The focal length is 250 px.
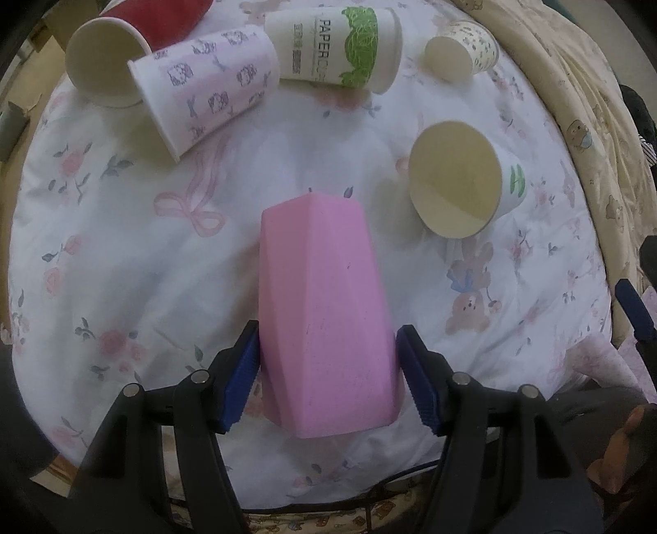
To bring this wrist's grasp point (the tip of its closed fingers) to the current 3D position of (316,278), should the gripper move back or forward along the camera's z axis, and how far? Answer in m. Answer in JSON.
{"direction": "back", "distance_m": 0.030}

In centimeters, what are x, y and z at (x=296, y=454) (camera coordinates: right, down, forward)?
(-2.1, 11.9, 12.4)

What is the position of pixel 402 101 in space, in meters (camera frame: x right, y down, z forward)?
(0.059, -0.133, 0.171)

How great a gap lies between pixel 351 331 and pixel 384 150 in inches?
5.11

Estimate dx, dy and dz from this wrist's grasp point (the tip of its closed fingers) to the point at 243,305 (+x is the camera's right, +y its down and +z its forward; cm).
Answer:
(-4.7, -1.2, 0.1)

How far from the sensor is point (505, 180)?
10.5 centimetres

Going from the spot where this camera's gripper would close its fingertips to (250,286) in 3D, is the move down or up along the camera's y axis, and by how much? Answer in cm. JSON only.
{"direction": "up", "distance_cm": 2.2}

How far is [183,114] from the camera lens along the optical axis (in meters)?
0.086

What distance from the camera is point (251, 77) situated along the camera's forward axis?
0.098m

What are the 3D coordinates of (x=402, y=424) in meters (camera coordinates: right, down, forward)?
(0.049, 0.109, 0.142)

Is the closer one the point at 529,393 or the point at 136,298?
the point at 529,393

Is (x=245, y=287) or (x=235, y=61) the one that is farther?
(x=245, y=287)

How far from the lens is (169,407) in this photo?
0.195ft

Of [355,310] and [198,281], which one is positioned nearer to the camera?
[355,310]

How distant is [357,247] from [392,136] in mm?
109

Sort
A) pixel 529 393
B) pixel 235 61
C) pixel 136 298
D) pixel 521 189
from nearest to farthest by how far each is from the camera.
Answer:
pixel 529 393 < pixel 235 61 < pixel 136 298 < pixel 521 189

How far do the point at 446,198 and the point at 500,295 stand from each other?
0.359 ft

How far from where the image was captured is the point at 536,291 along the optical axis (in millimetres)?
197

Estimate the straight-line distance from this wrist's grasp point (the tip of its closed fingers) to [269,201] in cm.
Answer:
8.0

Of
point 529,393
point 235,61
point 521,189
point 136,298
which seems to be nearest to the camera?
point 529,393

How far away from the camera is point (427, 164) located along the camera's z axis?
144 millimetres

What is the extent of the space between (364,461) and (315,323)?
121mm

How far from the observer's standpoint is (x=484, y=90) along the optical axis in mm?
205

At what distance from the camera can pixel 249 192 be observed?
0.139 m

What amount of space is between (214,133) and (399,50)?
12.6 cm

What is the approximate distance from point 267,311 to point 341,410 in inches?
1.97

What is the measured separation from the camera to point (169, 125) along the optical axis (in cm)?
8.3
